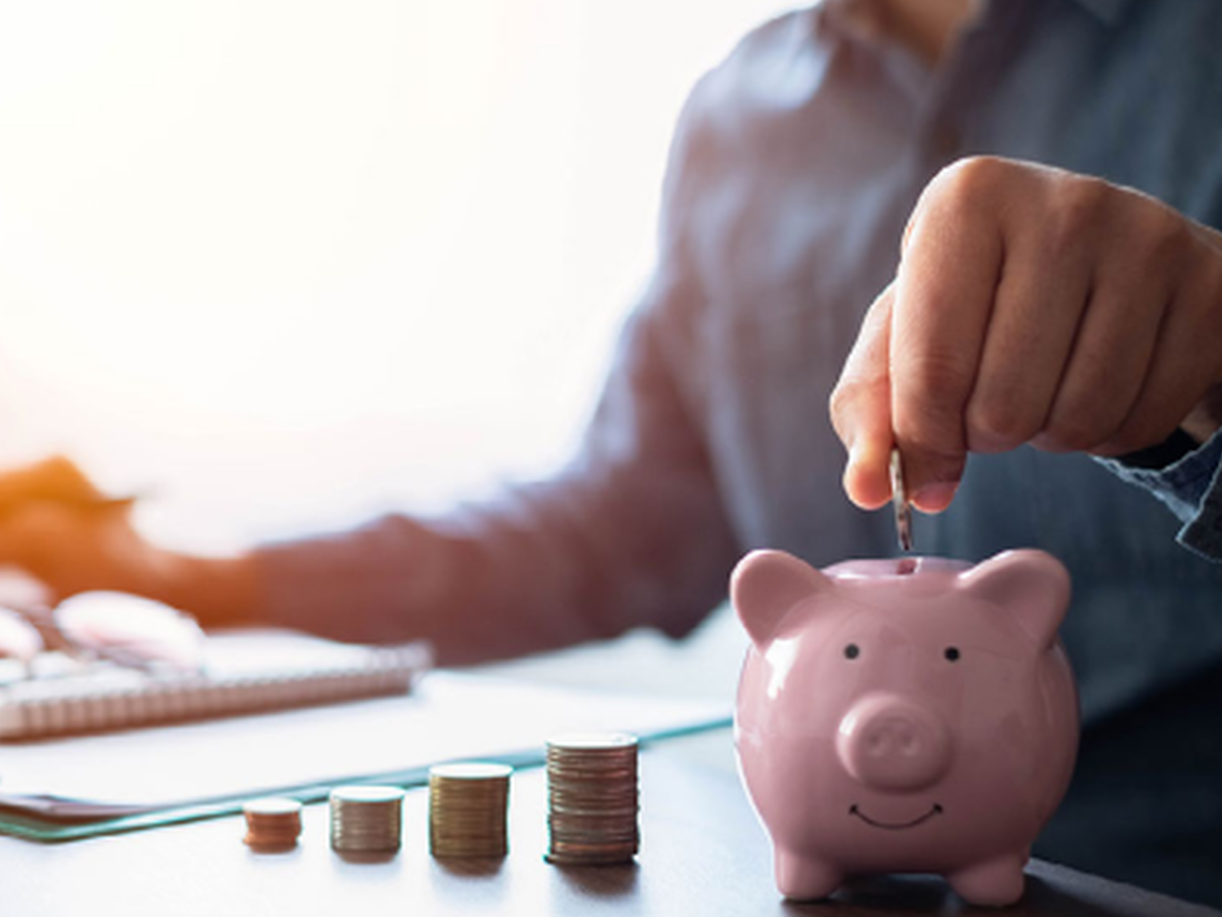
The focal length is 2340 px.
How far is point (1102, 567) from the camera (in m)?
0.865
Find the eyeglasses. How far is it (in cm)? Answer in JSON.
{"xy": [32, 638], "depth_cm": 94.0}
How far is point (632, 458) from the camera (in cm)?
119.4
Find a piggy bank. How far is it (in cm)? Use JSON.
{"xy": [903, 716], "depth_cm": 54.7}
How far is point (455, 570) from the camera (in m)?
1.152
